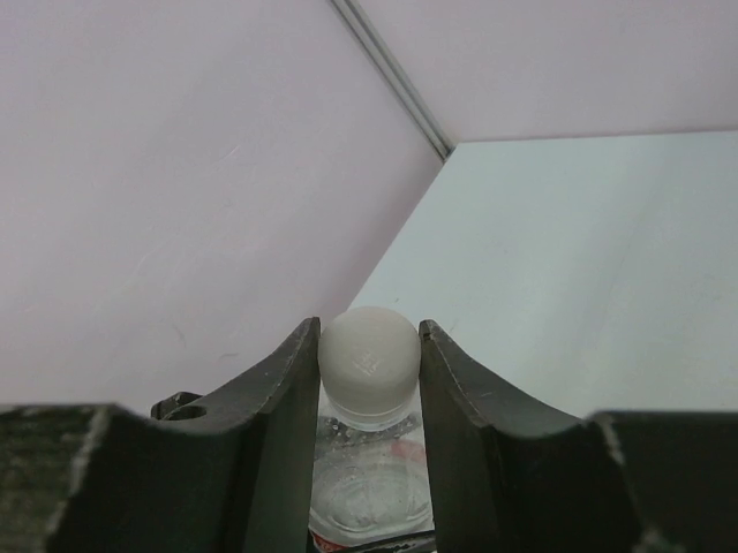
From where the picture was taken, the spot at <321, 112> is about 32.0 inches away.
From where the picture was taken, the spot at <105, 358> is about 26.7 inches away.
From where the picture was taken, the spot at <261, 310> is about 32.3 inches away.
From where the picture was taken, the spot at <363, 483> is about 7.3 inches away.
